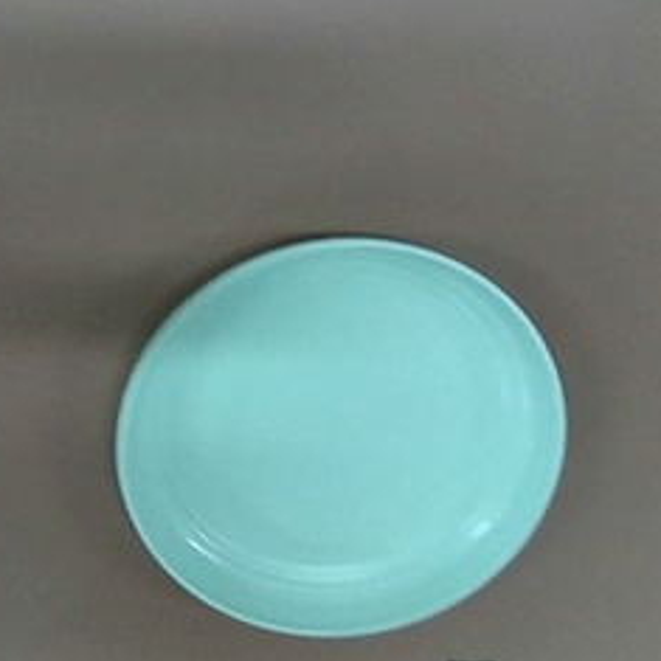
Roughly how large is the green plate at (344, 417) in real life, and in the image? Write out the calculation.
Actual size ≈ 19.7 cm
Edges: (119, 435), (563, 435)
Size in the image = 563 − 119 = 444 px
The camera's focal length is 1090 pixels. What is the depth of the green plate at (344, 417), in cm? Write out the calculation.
Depth = focal length × actual size ÷ size in the image = 1090 × 19.7 ÷ 444 = 48.4 cm
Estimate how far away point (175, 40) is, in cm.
44.2
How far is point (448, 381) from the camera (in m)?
0.492
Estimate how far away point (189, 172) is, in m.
0.461
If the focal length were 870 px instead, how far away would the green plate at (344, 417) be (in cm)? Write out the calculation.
Depth = focal length × actual size ÷ size in the image = 870 × 19.7 ÷ 444 = 38.6 cm
